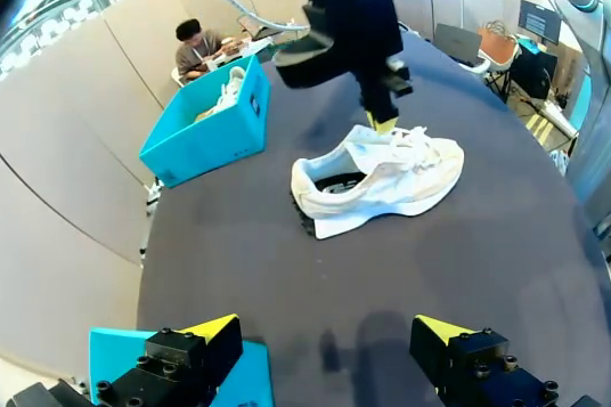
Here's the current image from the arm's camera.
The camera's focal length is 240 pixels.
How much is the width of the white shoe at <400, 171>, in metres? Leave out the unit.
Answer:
0.129
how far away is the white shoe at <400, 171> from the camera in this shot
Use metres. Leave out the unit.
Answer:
0.301
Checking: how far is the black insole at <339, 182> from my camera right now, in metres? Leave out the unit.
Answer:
0.368
